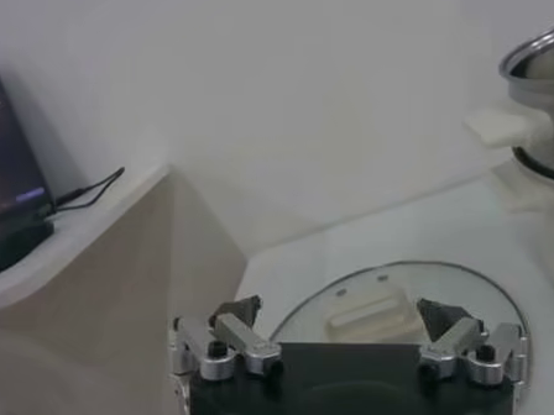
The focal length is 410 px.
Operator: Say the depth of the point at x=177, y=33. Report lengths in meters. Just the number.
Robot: 0.623
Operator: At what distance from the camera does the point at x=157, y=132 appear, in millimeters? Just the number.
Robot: 691
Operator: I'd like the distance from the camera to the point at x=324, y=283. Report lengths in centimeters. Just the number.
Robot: 55.4
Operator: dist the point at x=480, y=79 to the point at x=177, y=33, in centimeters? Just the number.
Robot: 45.4
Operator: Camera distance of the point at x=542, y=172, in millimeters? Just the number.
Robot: 292
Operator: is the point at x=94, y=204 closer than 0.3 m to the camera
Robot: no
